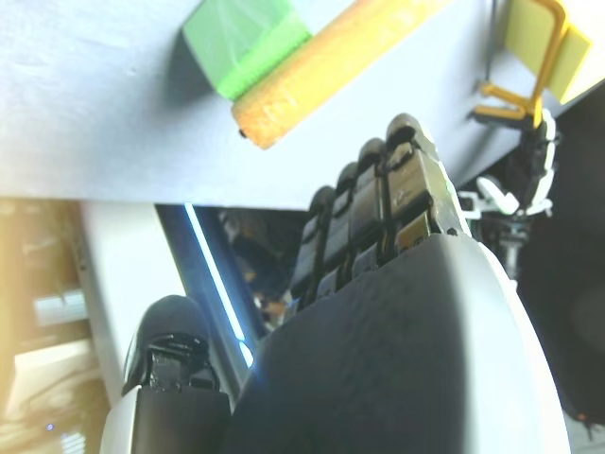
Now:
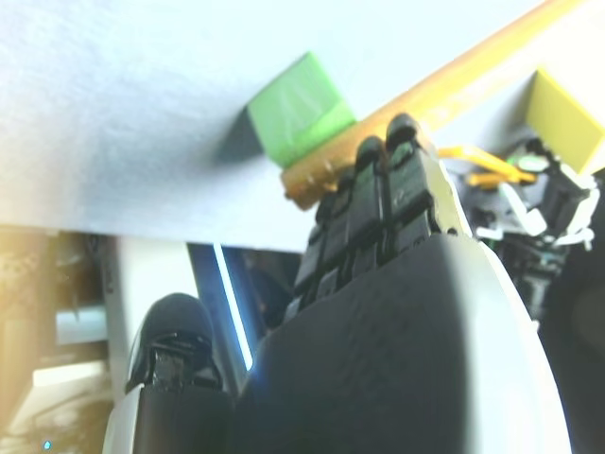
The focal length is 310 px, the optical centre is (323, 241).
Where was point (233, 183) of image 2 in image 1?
[184, 130]
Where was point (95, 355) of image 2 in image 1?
[77, 334]
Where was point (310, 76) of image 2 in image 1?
out of view
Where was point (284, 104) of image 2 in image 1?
[223, 18]
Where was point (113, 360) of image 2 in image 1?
[97, 339]
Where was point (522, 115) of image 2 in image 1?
[500, 37]
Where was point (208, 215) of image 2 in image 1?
[164, 170]
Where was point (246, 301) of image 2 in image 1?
[228, 266]
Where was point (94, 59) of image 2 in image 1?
out of view
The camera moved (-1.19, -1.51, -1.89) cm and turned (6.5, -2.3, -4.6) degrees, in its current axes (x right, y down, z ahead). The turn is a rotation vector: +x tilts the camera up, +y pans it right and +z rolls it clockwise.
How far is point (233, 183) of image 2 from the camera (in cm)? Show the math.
Match in image 1: (184, 130)
Lens distortion: small
Corrected for the turn = (184, 130) rotated by (-6.5, 2.3, 4.6) degrees = (211, 160)
Disparity in y = 160 - 183 = -23 px
Pixels from centre = 160 - 241 = -81 px
Depth = (focal length * move down - pixels from centre * move ahead) / disparity = (310 * (-1.51) - (-81) * (-1.89)) / (-23) = (-468.1 - 153.09) / (-23) = -621.19 / (-23) = 27.0 cm
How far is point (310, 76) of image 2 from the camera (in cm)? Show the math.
Match in image 1: out of view, so can't triangulate
Depth: about 18.8 cm
